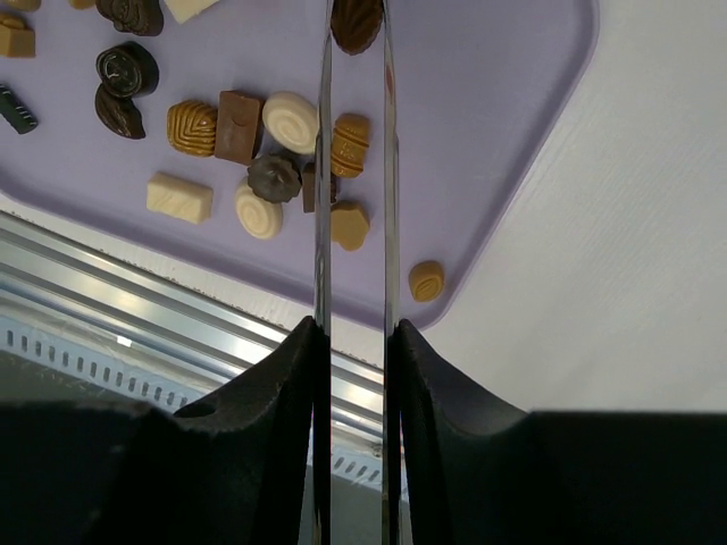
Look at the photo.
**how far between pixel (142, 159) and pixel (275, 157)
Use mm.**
Best guess: 89mm.

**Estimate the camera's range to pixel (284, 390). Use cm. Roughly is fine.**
Pixel (284, 390) sits about 9cm away.

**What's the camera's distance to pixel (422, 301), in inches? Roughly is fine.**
About 11in from the camera.

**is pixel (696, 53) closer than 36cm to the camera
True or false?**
true

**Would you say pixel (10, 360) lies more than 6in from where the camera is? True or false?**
true

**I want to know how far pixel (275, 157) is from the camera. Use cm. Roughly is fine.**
Somewhere near 24cm.

